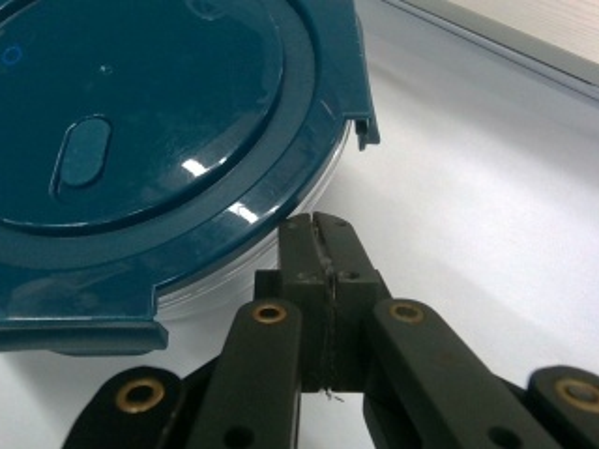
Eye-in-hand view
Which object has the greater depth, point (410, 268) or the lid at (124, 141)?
Point (410, 268)
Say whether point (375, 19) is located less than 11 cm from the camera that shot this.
Nope
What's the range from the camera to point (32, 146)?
11.5 cm
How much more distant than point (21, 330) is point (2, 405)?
5.8 cm
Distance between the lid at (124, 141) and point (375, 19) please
17.3 cm
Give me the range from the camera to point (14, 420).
14.3 cm
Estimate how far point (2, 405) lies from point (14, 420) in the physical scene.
0.8 cm
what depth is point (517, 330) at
14.9 cm
